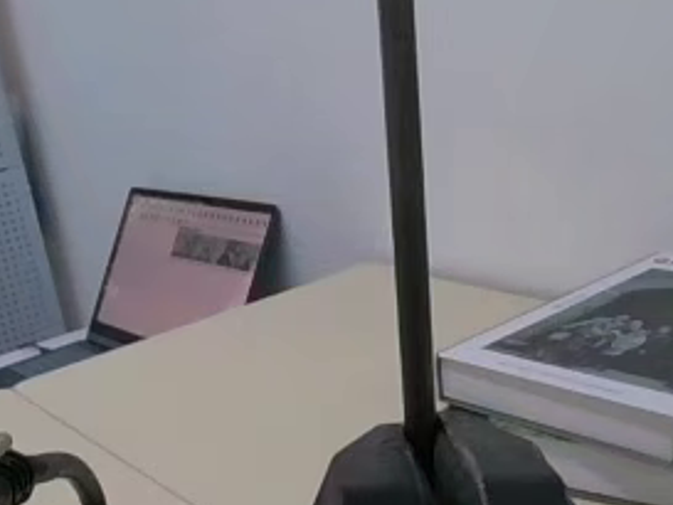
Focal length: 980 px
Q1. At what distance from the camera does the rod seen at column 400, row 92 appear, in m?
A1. 0.094 metres.

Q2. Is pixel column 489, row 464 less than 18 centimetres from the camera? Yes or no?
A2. Yes.

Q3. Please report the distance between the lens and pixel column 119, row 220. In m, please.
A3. 1.292 metres.

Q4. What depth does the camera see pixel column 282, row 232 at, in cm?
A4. 105.4 centimetres.

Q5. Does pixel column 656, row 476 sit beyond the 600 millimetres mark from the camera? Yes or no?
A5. No.

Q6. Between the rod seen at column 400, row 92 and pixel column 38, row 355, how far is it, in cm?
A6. 119.3 centimetres.

